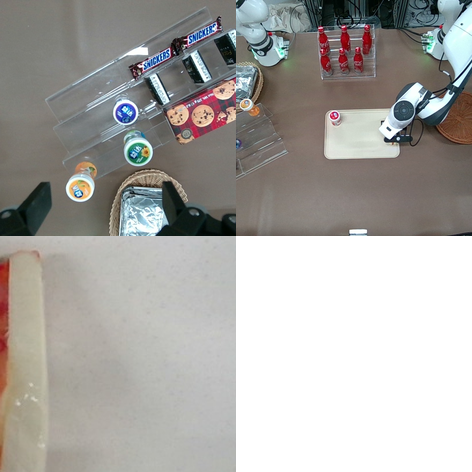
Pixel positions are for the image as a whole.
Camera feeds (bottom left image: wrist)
range to the surface at column 56, row 262: 7.0 inches
depth reading for the surface at column 144, row 468: 8.3 inches
the surface at column 15, row 342 range from camera: 5.2 inches
the surface at column 60, row 427 range from camera: 7.8 inches
closer to viewer the surface at column 191, row 354 vs the surface at column 41, row 392: the surface at column 41, row 392
distance from the surface at column 56, row 262 to the surface at column 191, row 354: 2.7 inches
the surface at column 1, row 437 distance to camera: 4.6 inches
